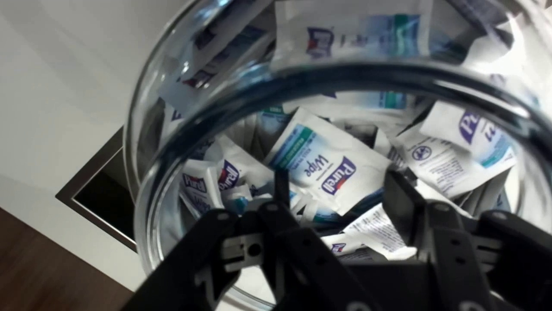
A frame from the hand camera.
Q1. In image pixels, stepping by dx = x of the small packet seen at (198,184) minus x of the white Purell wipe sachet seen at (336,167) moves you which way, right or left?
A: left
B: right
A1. A: left

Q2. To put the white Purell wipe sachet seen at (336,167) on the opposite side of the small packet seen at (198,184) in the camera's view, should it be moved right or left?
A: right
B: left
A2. B: left

